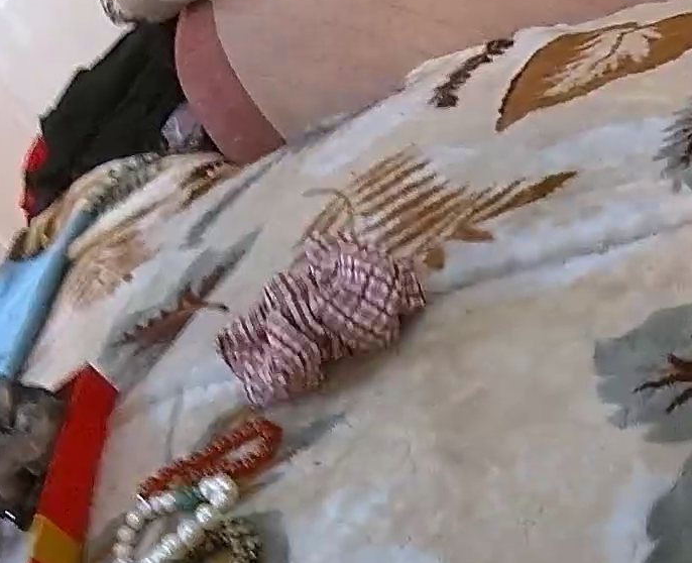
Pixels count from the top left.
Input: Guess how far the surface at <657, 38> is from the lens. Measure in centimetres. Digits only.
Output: 33.7
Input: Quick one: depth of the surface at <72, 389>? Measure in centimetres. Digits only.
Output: 36.5
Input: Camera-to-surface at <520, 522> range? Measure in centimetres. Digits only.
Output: 15.7
